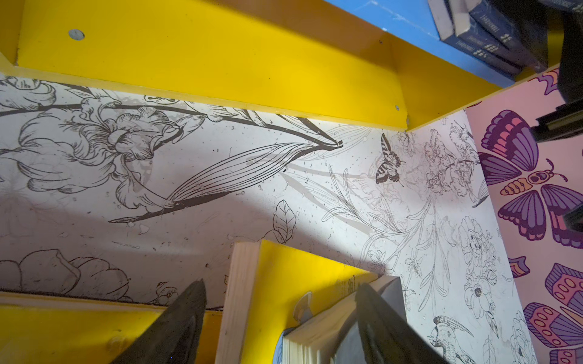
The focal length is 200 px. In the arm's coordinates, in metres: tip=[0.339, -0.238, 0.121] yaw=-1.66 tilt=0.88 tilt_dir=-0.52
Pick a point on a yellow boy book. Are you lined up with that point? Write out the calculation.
Yellow boy book: at (286, 283)
Going straight down, the gripper lands at: (261, 288)
Gap right in the image ≈ 0.020 m
Gap up in the image ≈ 0.000 m
Image right, in the arm's axes = (cos(yaw), sin(yaw)) = (cos(-1.66), sin(-1.66)) = (-0.089, -0.996)
Image up, in the arm's axes = (-sin(yaw), cos(yaw)) = (0.996, -0.089)
Move = gap right * image right + gap up * image up = 0.020 * (-0.089, -0.996) + 0.000 * (0.996, -0.089) = (-0.002, -0.020) m
New position = tip + move = (0.339, -0.238) + (-0.002, -0.020) = (0.337, -0.258) m
Length of the move = sqrt((-0.002)^2 + (-0.020)^2) = 0.02010 m
Lined up (within 0.02 m)? 0.02010 >= 0.02, so no
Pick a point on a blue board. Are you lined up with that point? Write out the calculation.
Blue board: at (404, 18)
Going straight down, the gripper lands at: (261, 288)
Gap right in the image ≈ 0.085 m
Gap up in the image ≈ 0.171 m
Image right, in the arm's axes = (cos(yaw), sin(yaw)) = (cos(-1.66), sin(-1.66)) = (-0.089, -0.996)
Image up, in the arm's axes = (-sin(yaw), cos(yaw)) = (0.996, -0.089)
Move = gap right * image right + gap up * image up = 0.085 * (-0.089, -0.996) + 0.171 * (0.996, -0.089) = (0.163, -0.100) m
New position = tip + move = (0.339, -0.238) + (0.163, -0.100) = (0.502, -0.338) m
Length of the move = sqrt(0.163^2 + (-0.100)^2) = 0.191 m
Lined up (within 0.02 m)? 0.191 >= 0.02, so no
